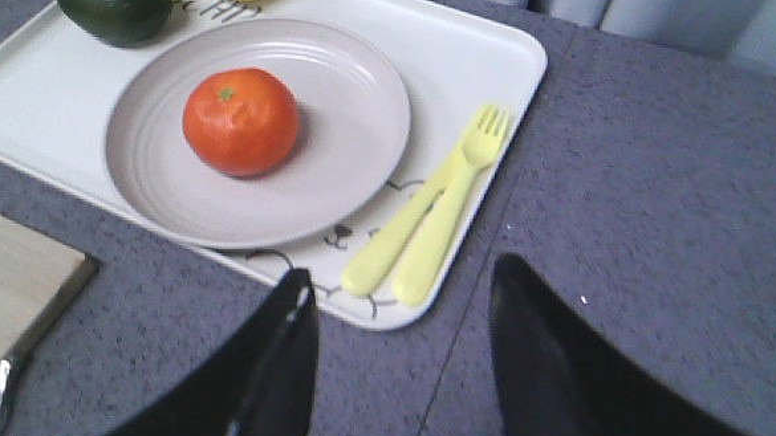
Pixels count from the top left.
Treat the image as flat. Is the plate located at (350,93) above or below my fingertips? above
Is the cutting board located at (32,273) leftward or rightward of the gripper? left
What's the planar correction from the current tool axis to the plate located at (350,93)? left by 3.7 cm, then down by 7.3 cm
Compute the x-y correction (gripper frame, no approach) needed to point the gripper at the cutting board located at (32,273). left by 21.3 cm, then down by 13.8 cm
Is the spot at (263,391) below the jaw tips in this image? yes
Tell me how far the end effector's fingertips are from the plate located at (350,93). 38.1 cm
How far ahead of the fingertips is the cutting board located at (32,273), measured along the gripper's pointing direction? 23.1 cm
